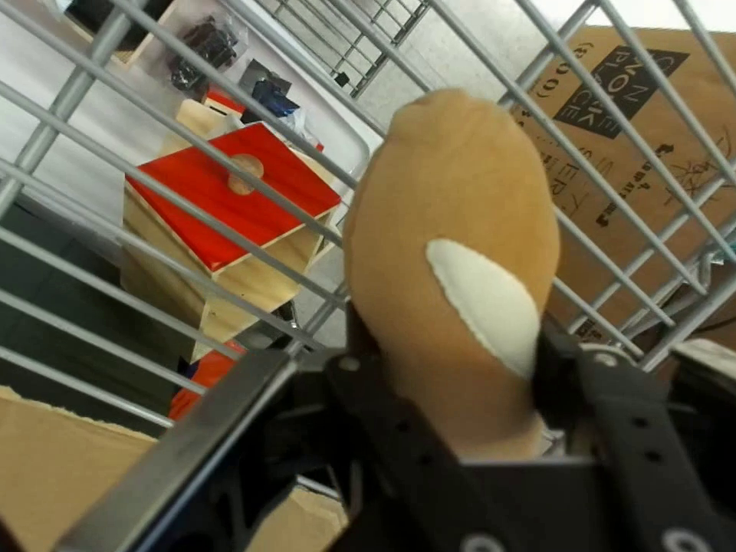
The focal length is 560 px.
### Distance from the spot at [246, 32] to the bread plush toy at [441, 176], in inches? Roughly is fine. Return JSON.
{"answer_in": 20}

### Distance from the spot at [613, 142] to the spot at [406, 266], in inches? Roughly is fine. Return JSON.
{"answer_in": 29}

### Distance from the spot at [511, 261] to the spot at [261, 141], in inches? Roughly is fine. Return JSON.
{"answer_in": 13}

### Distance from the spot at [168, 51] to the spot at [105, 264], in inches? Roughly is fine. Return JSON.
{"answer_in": 9}

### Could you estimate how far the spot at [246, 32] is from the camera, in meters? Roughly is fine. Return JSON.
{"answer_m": 0.56}

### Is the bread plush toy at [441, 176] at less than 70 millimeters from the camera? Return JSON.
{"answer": false}

